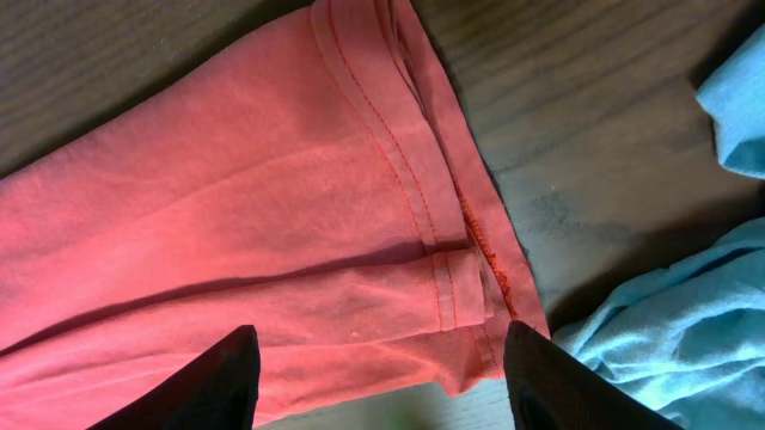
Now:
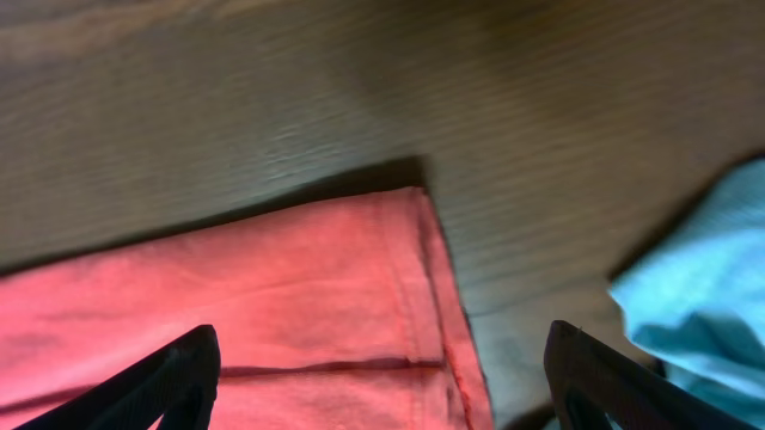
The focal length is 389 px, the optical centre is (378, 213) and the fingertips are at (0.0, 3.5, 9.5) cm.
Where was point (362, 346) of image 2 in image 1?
[361, 235]
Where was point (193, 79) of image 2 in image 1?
out of view
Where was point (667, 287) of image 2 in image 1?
out of view
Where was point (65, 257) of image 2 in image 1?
out of view
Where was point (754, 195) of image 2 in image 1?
out of view
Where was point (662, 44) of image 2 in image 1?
out of view
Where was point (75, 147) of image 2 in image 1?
out of view
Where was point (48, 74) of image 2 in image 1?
out of view
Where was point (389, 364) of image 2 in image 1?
[401, 256]
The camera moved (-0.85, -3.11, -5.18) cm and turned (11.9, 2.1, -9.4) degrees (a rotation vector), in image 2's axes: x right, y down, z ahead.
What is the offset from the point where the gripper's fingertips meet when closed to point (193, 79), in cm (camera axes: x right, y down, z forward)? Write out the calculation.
Same point in image 1: out of view, so can't triangulate
Depth ≈ 17.4 cm
Right of the camera = (x - centre x) × depth / focal length = (193 - 378) × 17.4 / 389 = -8.3 cm
Down from the camera = (y - centre y) × depth / focal length = (79 - 213) × 17.4 / 389 = -6.0 cm
From the fingertips = (right, down, depth) - fingertips = (-8.3, -6.0, 17.4) - (0.0, 3.5, 9.5) = (-8.3, -9.5, 7.9) cm
Between the fingers? no
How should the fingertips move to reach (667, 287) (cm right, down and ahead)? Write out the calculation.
Same point in image 1: out of view, so can't triangulate
Depth ≈ 17.4 cm
Right of the camera ≈ 13.1 cm
Down from the camera ≈ 3.4 cm
From the fingertips = (right, down, depth) - fingertips = (13.1, 3.4, 17.4) - (0.0, 3.5, 9.5) = (13.1, -0.1, 7.9) cm
Between the fingers? no
